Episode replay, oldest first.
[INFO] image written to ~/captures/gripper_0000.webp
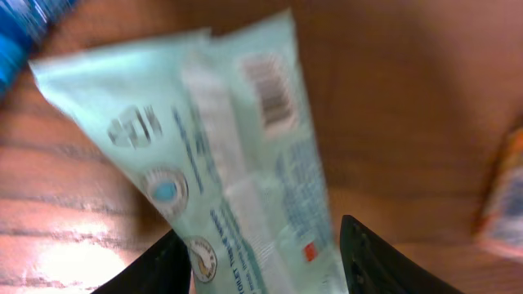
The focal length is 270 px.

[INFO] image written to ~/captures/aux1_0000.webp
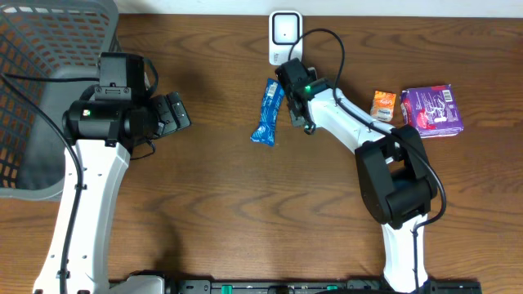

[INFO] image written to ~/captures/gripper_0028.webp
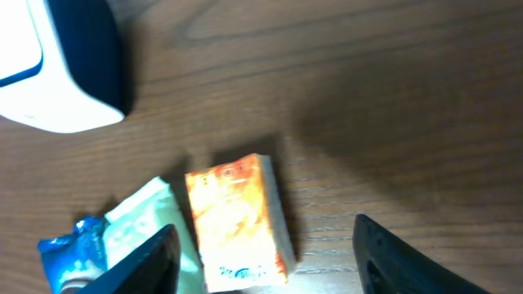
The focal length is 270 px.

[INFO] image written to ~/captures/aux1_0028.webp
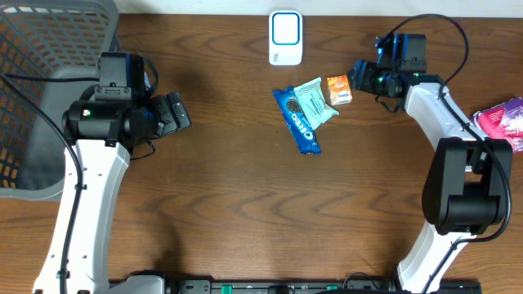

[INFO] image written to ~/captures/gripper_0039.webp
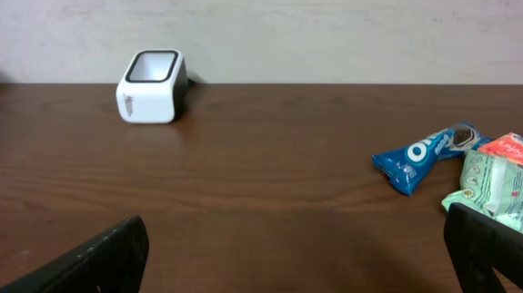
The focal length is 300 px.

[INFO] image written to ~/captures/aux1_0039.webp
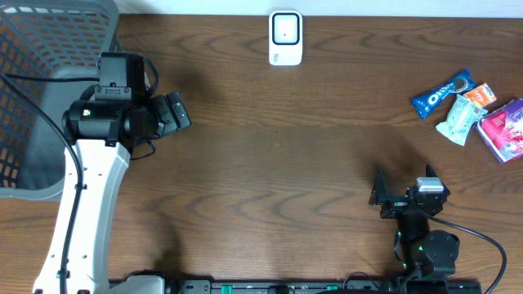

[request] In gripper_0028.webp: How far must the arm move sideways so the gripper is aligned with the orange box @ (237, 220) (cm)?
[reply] Compared with the fingertips, the orange box @ (237, 220) sits off to the side by 1.2cm to the left.
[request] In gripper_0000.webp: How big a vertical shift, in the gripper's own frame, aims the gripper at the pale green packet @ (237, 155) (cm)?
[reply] In the gripper's frame, the pale green packet @ (237, 155)'s up/down displacement from the approach line is 2.3cm up.
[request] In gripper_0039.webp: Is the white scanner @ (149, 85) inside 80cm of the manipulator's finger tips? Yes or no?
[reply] yes
